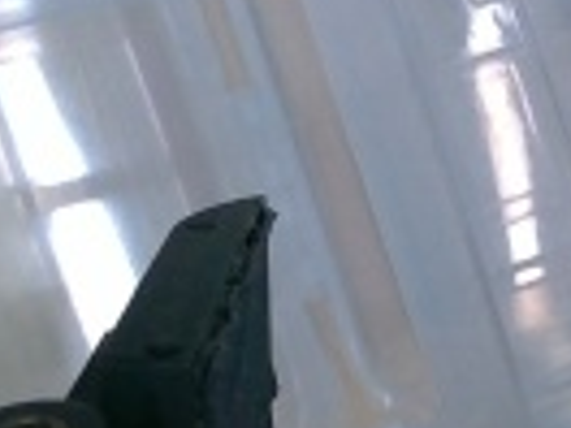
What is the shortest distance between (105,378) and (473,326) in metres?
0.283

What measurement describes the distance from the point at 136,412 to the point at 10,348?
22.8 centimetres

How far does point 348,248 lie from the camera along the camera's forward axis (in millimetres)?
330

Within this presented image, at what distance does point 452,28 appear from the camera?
1.152ft

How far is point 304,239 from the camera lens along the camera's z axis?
0.325 meters

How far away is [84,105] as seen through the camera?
304mm

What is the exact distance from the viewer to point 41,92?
0.987 feet

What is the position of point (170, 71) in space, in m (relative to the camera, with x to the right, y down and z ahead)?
(-0.037, -0.047, 0.314)

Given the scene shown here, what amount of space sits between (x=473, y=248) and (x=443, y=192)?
0.079ft

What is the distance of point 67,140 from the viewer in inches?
11.88

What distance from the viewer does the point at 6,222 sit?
0.962 ft

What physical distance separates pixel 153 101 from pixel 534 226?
15.0 centimetres

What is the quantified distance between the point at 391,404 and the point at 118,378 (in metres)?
0.266

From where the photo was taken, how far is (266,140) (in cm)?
32.2

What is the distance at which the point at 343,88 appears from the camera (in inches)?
13.15

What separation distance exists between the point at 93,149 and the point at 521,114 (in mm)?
162

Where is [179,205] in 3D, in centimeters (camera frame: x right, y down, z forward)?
(-3.3, -0.3, 30.9)

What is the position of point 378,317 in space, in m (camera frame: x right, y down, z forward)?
(0.033, 0.037, 0.331)
